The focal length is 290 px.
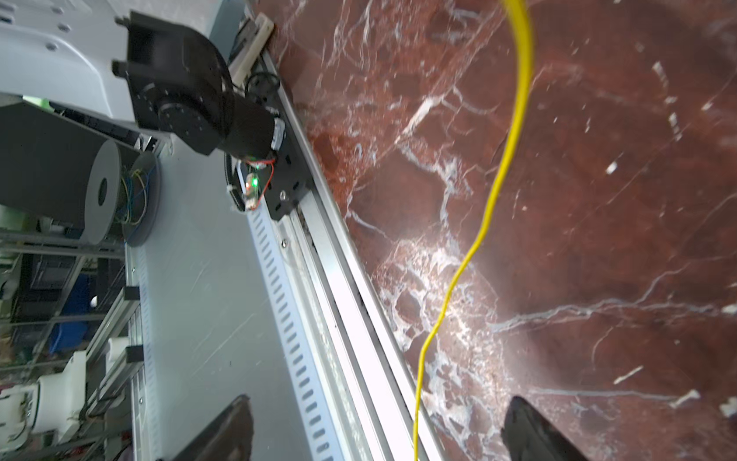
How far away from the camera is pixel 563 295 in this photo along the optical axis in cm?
17.2

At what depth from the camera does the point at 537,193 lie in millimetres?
189

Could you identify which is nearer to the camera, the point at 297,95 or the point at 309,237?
the point at 309,237

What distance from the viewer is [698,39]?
153 mm

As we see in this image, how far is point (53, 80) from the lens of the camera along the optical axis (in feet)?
0.765

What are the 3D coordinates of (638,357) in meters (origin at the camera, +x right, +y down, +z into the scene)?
(0.141, 0.062, 0.148)

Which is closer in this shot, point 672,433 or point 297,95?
point 672,433

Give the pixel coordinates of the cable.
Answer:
[479, 239]

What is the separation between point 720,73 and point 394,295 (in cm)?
22.1

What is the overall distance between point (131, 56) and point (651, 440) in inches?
16.42

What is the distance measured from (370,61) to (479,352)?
268 mm

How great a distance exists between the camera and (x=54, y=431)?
66.2 cm

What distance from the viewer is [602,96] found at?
0.176 meters

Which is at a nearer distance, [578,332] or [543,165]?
[578,332]

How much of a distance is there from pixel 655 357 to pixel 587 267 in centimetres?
5.0

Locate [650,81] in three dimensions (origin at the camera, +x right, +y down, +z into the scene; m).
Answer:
(0.157, -0.077, 0.163)

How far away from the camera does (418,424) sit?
214 millimetres

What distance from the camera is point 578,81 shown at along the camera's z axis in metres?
0.184
